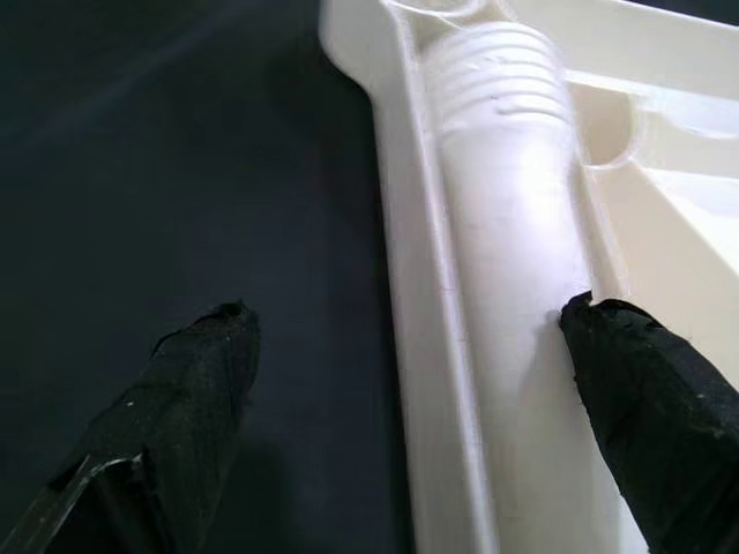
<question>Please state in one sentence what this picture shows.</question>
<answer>The picture shows a white cylindrical object with a ridged end lying in a fitted slot of an off-white plastic holder, with two black-wrapped gripper fingers in the foreground.</answer>
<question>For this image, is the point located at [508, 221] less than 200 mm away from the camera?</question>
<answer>yep</answer>
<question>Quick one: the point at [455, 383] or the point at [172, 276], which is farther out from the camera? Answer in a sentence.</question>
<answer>Of the point at [172, 276] and the point at [455, 383], the one farther from the camera is the point at [172, 276].</answer>
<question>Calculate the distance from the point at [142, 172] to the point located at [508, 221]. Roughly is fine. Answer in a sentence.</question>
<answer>The actual distance between the point at [142, 172] and the point located at [508, 221] is close to 100 mm.</answer>
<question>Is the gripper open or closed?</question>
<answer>The gripper is open.</answer>
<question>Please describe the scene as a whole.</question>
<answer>An off-white molded plastic holder rests against a dark, nearly black surface, and a white cylindrical object with ridges at its far end lies in one of its channels. Two gripper fingers covered in wrinkled black material enter from the lower left and lower right. Bright light falls on the right side of the scene, while the left side is mostly dark and plain.</answer>
